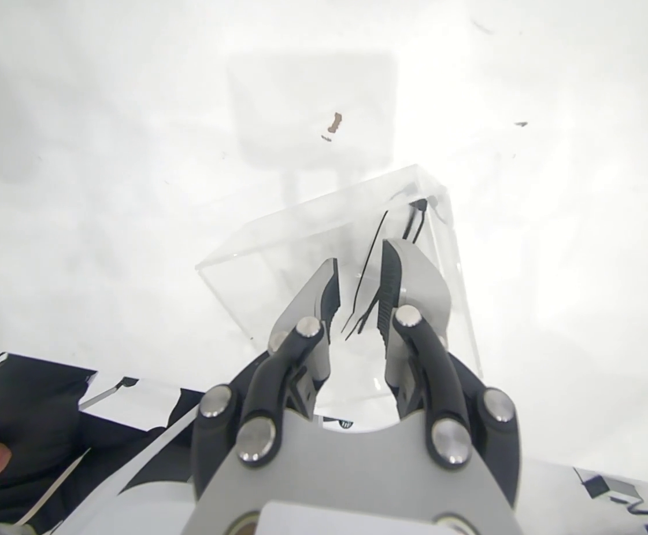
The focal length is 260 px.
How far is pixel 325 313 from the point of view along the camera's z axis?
9.7 centimetres

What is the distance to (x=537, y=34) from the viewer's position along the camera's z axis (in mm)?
79

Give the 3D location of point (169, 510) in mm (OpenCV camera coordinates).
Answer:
(-121, 196, 237)

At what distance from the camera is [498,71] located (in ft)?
0.284

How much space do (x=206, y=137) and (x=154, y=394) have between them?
177.5 centimetres

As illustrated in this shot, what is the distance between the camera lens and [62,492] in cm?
71.8

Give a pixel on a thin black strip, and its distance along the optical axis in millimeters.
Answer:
(363, 273), 141 millimeters

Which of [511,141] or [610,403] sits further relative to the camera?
[610,403]

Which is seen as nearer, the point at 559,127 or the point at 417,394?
the point at 417,394

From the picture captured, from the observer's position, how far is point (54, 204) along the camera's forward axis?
15.1 centimetres

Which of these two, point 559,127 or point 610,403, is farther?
point 610,403

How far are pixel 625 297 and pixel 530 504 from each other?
2410mm

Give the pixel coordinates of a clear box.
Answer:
[313, 225]

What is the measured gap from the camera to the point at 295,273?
0.149 meters

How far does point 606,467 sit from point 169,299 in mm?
381

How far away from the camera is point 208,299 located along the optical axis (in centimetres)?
16.9

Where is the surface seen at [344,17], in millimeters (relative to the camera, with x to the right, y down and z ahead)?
(8, -90, 89)

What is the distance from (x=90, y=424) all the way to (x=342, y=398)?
931 millimetres

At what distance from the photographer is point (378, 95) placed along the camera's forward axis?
9.8 cm
